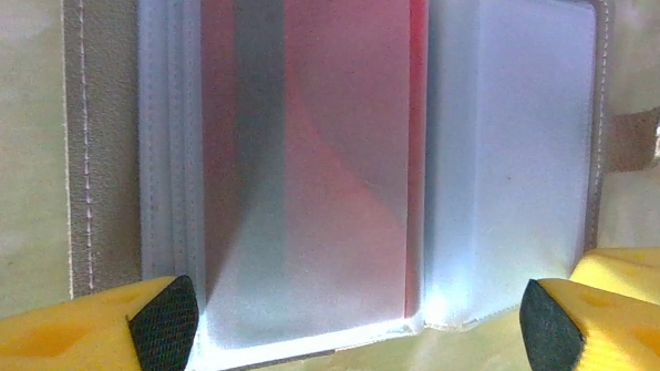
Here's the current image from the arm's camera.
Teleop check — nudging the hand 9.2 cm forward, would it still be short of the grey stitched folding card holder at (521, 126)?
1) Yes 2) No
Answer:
2
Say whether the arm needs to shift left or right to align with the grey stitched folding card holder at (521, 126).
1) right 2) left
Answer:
1
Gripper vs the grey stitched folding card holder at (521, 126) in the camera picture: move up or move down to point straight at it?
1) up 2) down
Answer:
1
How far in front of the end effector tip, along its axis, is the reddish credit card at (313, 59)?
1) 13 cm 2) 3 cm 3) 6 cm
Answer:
2
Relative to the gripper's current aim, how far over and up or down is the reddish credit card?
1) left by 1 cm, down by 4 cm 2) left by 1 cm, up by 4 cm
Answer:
2
